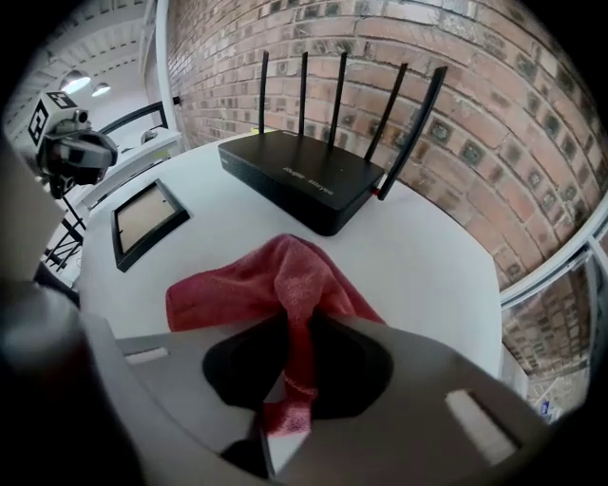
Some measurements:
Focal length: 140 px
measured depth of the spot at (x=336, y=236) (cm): 16.8
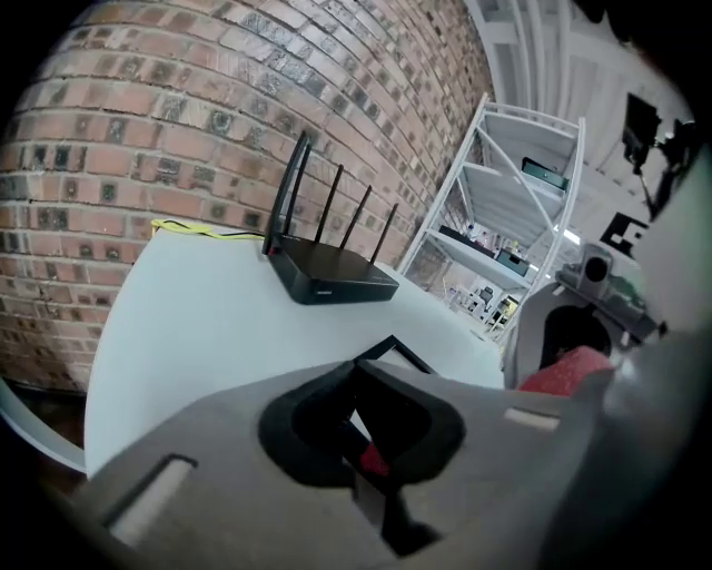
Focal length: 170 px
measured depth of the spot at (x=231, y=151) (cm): 25.0
